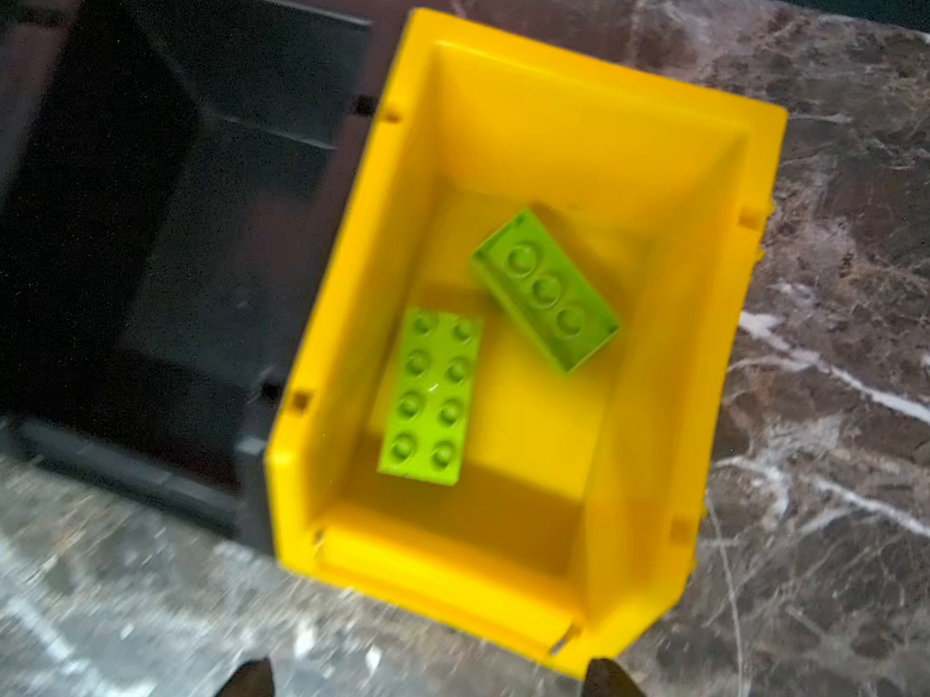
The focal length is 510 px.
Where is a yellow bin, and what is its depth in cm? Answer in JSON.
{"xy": [542, 554], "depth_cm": 21.4}
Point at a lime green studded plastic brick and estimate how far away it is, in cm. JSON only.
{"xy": [527, 270], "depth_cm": 21.5}
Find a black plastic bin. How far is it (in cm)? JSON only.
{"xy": [67, 147], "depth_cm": 18.1}
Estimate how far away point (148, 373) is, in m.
0.23
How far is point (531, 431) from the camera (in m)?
0.22
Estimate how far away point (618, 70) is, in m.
0.16
